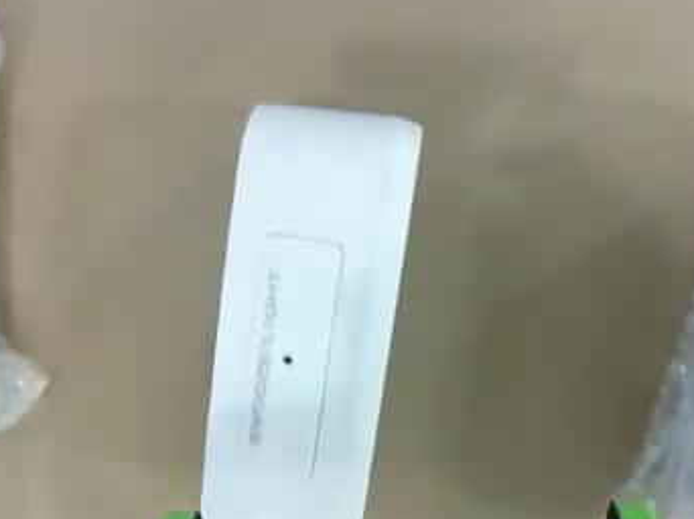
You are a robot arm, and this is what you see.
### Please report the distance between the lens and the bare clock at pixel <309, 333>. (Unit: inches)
7.6 inches

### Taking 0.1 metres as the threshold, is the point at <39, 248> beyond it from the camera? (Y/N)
Y

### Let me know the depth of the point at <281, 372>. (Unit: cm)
19.5 centimetres

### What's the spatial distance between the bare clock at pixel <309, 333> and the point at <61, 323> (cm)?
12.6 centimetres

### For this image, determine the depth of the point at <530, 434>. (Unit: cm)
26.7 centimetres

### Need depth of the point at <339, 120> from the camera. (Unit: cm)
19.5 centimetres

